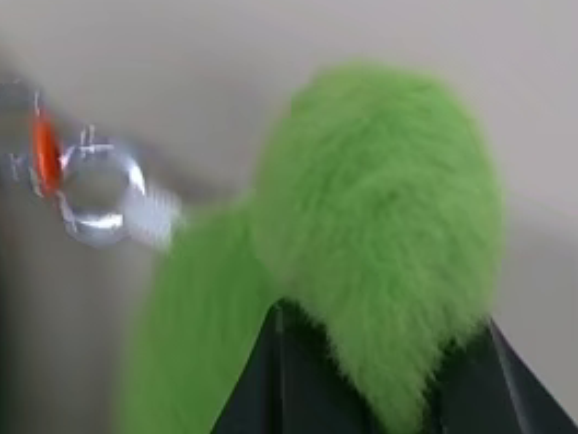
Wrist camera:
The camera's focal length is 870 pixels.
does the spot at pixel (261, 272) sit further than 60 millimeters away from the lens
=> yes
What's the z-distance of the spot at pixel (471, 261) from the camera?
=> 79 millimeters
depth check: the spot at pixel (182, 424) beyond the spot at pixel (347, 266)?
=> yes
how far away is the spot at pixel (362, 117) from the camera in this shot
=> 85 millimeters
For this image, determine the depth of the spot at pixel (318, 152).
=> 85 millimeters
